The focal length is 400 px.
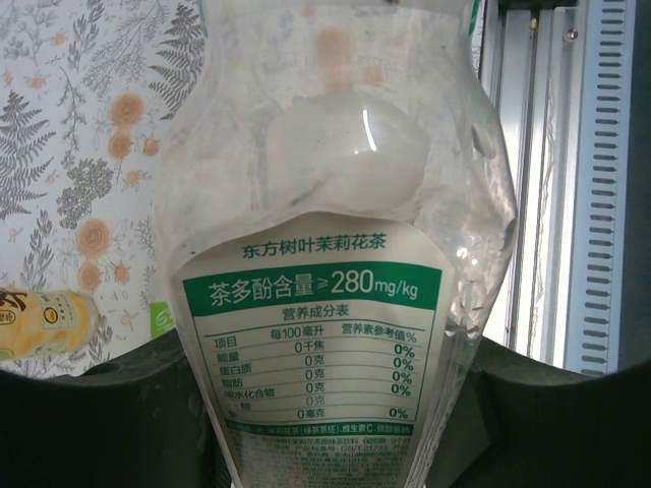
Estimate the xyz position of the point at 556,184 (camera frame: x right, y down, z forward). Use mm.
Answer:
(212, -54, 356)

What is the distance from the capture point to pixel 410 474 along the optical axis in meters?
0.089

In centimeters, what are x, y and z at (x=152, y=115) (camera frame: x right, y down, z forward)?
(-18.8, -14.3, 43.8)

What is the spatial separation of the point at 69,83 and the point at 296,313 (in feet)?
1.750

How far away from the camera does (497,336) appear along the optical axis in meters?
0.347

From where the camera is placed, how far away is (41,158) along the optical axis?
455 mm

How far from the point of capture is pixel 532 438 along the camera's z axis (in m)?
0.055

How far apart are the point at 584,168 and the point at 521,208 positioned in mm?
66

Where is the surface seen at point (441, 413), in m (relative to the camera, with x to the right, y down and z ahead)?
(0.024, 0.034, 0.079)

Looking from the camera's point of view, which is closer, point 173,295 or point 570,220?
point 173,295

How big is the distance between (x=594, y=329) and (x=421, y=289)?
1.158 feet

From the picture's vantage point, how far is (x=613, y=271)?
0.338m

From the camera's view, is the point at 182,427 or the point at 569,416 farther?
the point at 182,427

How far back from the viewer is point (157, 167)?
42.7 cm

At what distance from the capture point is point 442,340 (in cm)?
6.8

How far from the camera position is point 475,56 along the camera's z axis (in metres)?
0.386

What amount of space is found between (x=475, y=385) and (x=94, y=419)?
59 millimetres

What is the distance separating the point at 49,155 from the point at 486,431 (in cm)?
53.4

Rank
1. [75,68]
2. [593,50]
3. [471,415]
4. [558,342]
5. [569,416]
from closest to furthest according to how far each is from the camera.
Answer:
[569,416] < [471,415] < [558,342] < [593,50] < [75,68]

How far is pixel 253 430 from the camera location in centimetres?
7.9

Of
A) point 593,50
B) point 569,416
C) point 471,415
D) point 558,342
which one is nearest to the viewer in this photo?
point 569,416

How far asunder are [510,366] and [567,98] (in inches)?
15.11

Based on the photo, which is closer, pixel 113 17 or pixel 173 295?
pixel 173 295
